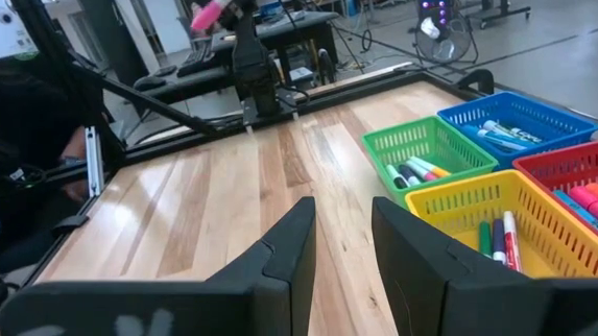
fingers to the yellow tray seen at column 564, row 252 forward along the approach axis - 13 centimetres
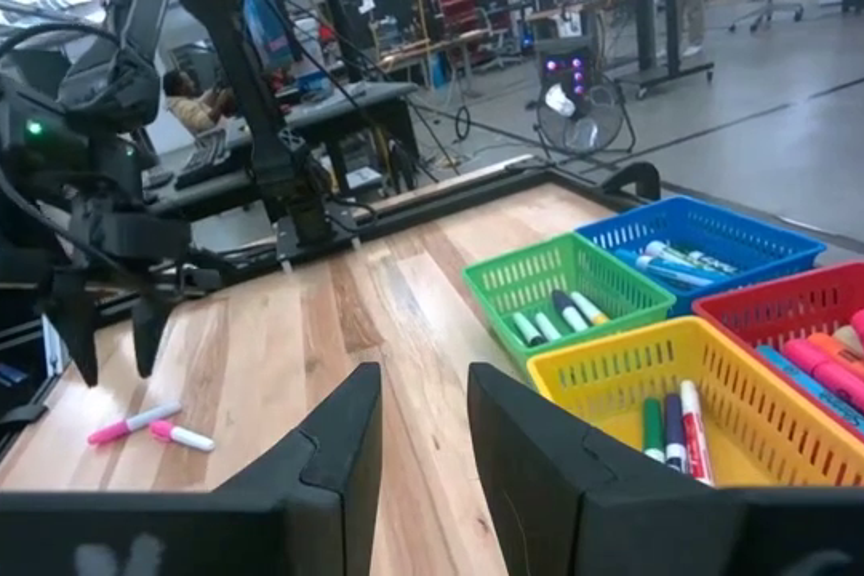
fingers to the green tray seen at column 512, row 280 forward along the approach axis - 36 centimetres
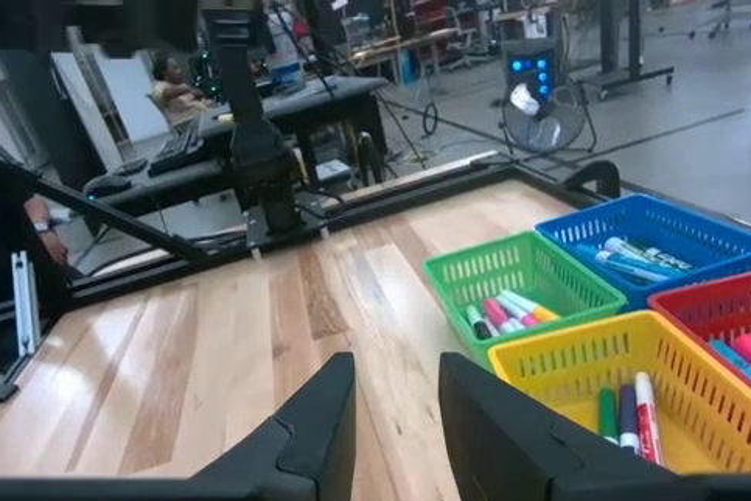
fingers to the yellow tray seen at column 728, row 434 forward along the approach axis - 13 centimetres
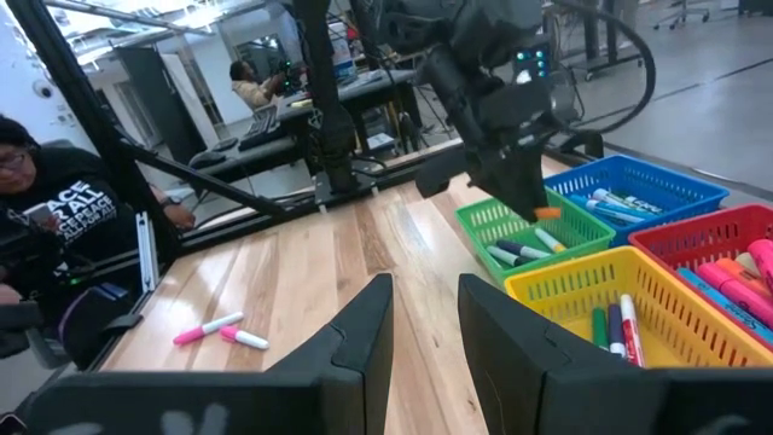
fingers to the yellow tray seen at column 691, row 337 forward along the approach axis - 13 centimetres
